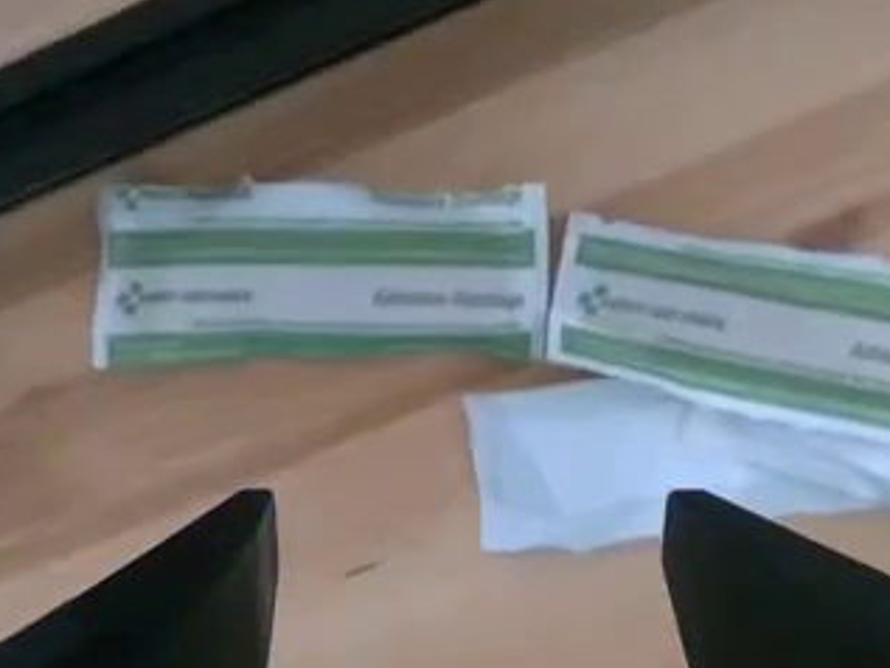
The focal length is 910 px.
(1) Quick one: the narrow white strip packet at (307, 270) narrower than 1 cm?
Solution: nope
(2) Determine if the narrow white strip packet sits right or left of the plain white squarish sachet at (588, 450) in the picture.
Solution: left
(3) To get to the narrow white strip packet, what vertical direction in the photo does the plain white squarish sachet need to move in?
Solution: up
